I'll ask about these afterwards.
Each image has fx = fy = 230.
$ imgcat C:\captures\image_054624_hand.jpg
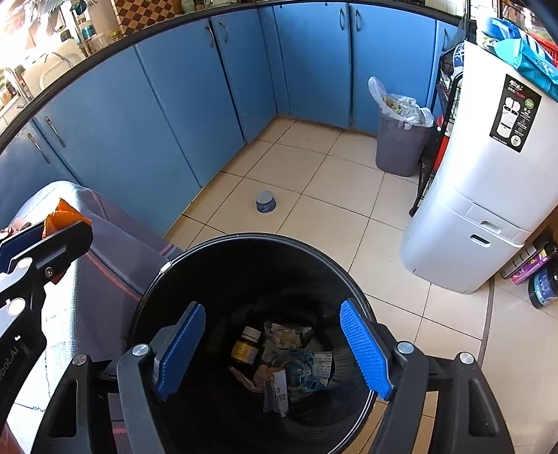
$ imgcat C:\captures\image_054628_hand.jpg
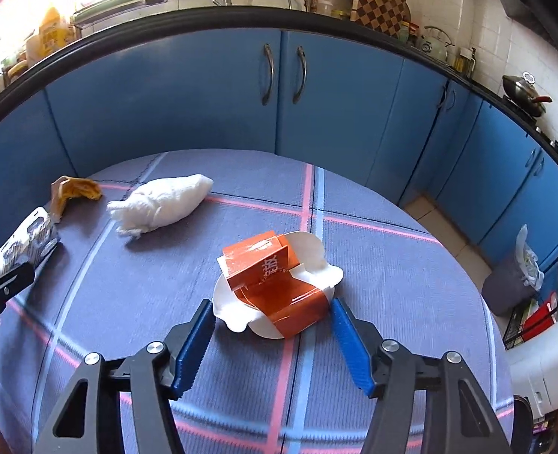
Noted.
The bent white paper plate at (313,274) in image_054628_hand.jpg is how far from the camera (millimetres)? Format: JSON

{"value_mm": 126}

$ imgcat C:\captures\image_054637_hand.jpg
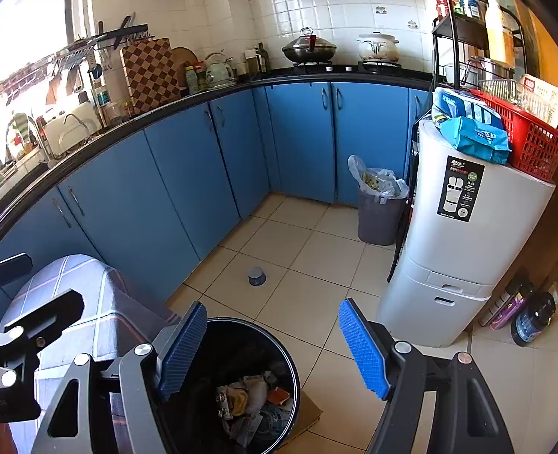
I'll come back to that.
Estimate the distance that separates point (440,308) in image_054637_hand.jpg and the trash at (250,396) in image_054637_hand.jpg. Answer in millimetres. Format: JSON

{"value_mm": 579}

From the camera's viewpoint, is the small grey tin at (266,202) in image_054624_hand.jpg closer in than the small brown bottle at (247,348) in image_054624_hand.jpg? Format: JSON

{"value": false}

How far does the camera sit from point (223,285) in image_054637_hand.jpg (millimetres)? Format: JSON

{"value_mm": 1025}

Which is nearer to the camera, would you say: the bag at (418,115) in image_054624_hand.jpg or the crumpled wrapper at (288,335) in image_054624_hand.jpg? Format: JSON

{"value": "crumpled wrapper"}

